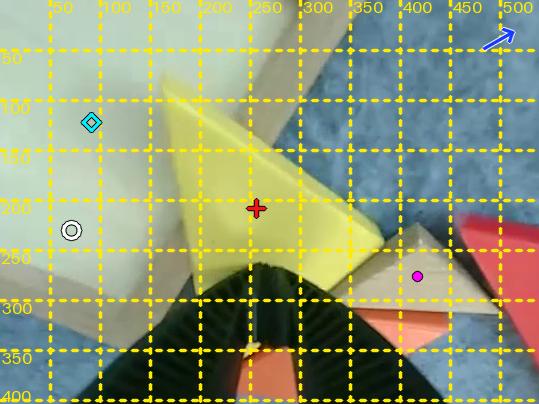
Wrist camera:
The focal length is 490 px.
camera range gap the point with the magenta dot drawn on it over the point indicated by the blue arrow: 2.2 cm.
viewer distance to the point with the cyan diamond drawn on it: 11.6 cm.
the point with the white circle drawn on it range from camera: 13.1 cm.
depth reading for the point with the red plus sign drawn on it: 11.1 cm.
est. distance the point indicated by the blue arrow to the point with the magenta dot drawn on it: 6.0 cm.
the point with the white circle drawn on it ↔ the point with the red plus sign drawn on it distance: 5.3 cm.
